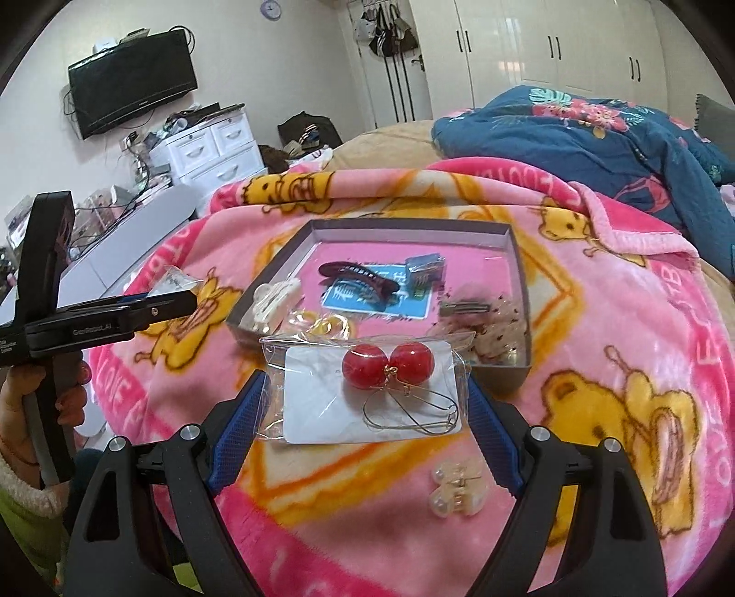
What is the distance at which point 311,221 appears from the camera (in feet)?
1.421

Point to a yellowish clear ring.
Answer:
[322, 324]

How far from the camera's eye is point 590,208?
33.1cm

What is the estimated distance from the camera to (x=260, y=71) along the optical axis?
5.059 feet

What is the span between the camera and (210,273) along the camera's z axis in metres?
0.447

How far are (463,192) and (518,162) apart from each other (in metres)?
0.134

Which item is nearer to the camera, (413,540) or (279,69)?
(413,540)

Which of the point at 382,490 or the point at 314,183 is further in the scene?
the point at 314,183

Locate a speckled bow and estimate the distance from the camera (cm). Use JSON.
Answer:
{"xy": [487, 331], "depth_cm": 21.5}

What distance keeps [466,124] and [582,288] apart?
543 millimetres

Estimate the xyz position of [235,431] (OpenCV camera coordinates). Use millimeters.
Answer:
(-41, 41, 75)

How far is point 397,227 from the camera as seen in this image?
0.395 m

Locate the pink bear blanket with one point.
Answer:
(620,322)

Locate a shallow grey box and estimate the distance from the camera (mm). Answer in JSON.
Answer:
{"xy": [414, 225], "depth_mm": 386}

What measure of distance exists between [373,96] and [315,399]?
359.7 cm

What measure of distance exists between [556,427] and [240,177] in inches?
66.29

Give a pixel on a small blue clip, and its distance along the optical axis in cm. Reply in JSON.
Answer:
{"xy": [425, 269], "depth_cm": 30.4}

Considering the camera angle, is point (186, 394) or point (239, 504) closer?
point (239, 504)

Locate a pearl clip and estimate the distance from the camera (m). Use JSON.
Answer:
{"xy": [455, 492], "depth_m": 0.143}

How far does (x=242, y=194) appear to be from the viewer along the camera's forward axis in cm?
54.2

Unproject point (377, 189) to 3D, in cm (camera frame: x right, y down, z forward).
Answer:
(2.3, -20.3, 48.3)

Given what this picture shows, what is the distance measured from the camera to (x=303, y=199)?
20.75 inches

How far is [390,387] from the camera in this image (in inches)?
3.99
